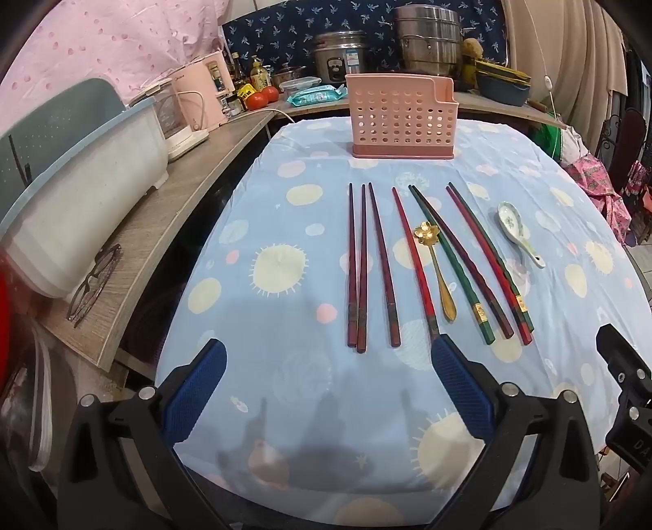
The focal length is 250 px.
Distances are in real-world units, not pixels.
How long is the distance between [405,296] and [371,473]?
6.13 inches

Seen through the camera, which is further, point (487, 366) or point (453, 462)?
point (487, 366)

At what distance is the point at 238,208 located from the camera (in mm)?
360

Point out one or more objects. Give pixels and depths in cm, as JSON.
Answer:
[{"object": "bench", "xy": [285, 387], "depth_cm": 18.3}, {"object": "perforated pink plastic caddy", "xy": [401, 120], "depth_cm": 34.2}]

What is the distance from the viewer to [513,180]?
312mm

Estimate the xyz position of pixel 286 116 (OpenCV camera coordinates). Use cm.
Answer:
(-12.6, -45.9, 67.5)

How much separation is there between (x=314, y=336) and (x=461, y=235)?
199 millimetres

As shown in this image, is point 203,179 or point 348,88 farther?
point 203,179

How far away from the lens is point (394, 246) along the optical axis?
0.265 meters

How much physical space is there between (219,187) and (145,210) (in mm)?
151

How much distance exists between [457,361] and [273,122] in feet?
2.709

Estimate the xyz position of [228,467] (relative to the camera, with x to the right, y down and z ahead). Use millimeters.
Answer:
(-78, 161, 139)

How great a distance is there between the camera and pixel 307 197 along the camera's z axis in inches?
13.59

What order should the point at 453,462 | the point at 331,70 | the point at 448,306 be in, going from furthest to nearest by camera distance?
the point at 331,70 → the point at 448,306 → the point at 453,462

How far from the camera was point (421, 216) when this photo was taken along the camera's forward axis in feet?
0.951

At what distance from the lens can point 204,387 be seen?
8.4cm

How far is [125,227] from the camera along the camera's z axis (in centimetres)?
32.5

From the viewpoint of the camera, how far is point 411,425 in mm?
148
